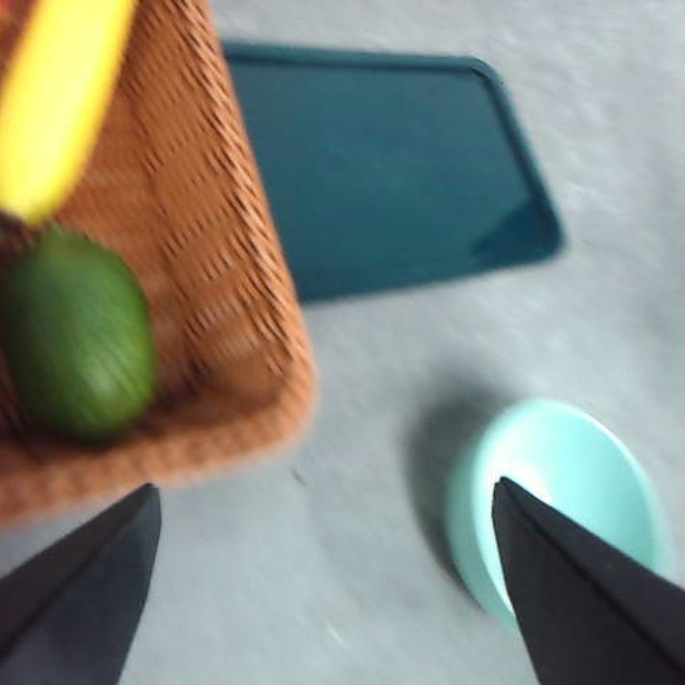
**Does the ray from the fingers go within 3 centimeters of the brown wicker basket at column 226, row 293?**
no

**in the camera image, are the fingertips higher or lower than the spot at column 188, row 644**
The fingertips are higher in the camera image.

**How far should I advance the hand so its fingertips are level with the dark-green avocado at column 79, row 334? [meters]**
Estimated 0.116 meters.

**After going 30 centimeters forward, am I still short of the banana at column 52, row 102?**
no

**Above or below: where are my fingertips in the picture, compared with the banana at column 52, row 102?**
In the picture, the fingertips are below the banana at column 52, row 102.

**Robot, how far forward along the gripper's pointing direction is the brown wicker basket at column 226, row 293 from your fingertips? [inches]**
About 7.0 inches.

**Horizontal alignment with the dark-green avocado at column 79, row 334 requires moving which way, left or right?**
I'm going with left.

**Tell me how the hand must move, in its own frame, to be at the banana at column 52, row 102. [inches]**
Shift 4.6 inches to the left, 2.8 inches up and 7.3 inches forward.

